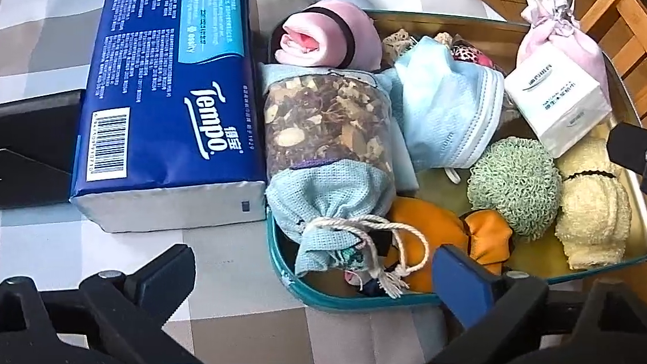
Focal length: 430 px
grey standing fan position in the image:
No grey standing fan visible
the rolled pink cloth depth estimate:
231 millimeters
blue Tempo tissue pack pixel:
(175, 98)
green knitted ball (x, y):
(511, 185)
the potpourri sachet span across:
61 millimeters
